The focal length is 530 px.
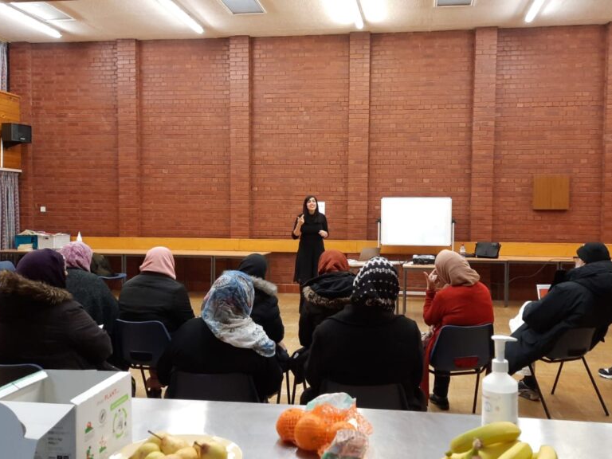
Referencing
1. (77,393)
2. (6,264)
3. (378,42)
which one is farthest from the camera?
(378,42)

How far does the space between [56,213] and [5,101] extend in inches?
74.7

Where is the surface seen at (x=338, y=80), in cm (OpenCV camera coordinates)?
(51, -232, 820)

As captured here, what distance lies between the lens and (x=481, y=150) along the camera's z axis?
778cm

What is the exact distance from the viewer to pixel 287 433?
1.32 m

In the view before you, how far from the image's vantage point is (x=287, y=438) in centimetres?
132

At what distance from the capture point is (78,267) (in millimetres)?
3824

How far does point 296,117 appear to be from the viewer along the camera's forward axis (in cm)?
836

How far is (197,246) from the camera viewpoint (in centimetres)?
870

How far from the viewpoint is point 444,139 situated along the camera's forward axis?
799 centimetres

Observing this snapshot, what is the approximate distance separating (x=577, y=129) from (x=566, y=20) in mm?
1559

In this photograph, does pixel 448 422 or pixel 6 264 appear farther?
pixel 6 264

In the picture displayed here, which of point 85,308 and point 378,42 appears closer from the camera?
point 85,308

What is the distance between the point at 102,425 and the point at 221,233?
25.0ft

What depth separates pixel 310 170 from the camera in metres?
8.36

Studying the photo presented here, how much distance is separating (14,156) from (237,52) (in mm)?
4030

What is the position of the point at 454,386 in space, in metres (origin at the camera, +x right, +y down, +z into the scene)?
(1.17, 1.24, 4.11)

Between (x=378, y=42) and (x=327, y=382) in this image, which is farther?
(x=378, y=42)

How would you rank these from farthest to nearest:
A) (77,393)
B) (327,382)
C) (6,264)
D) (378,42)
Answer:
(378,42) → (6,264) → (327,382) → (77,393)

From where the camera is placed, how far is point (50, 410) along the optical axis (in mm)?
1031

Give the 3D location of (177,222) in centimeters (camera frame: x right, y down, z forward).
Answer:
(-210, -11, 881)

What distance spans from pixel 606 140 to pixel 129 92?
735cm

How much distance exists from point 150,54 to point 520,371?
7.37 metres
